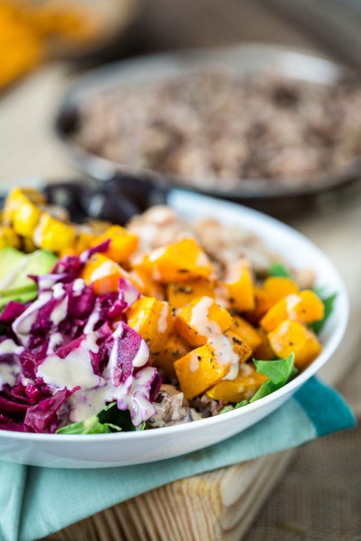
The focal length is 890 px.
Planning a pinch grasp on the roasted squash with herbs at column 295, row 343: how wide is it?
Options: 2.2cm | 4.0cm
2.2cm
Whats the length of the black olive at column 111, row 208
Answer in centimeters.
2.7cm
gripper aperture needed for the avocado slice at column 31, row 268?
Options: 2.7cm | 0.7cm | 1.7cm | 1.1cm
2.7cm
how far away is the leafy green at column 103, row 422 from the camera in this shot
Options: 101.0cm | 58.1cm | 33.4cm | 19.2cm
33.4cm
